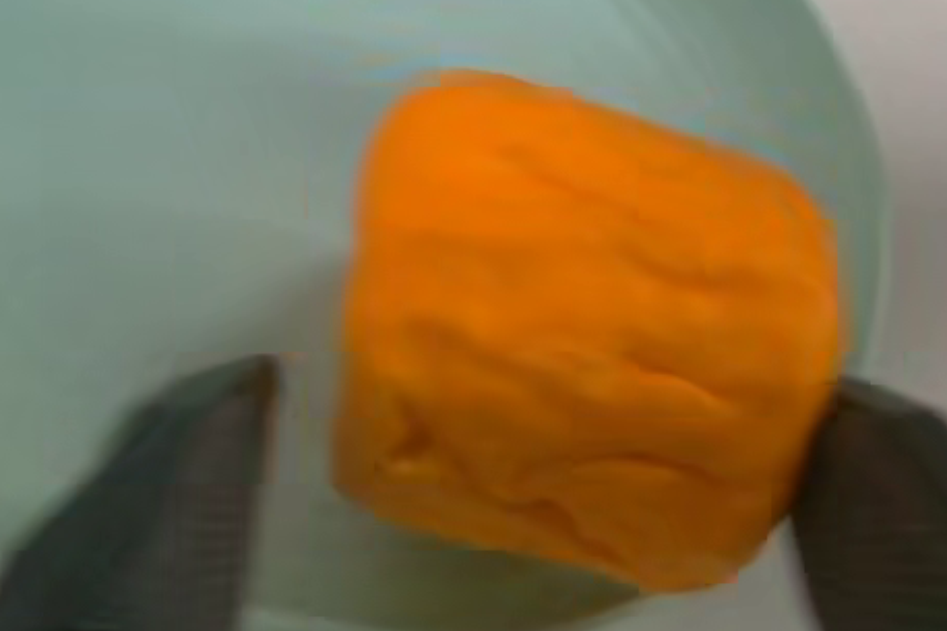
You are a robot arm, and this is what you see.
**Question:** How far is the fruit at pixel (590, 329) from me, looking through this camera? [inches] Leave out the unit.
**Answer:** 3.2

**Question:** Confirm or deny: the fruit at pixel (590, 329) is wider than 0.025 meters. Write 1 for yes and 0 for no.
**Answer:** 1

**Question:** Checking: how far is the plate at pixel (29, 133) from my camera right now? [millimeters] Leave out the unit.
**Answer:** 144

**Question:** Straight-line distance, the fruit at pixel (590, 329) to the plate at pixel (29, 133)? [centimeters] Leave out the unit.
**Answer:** 11.3

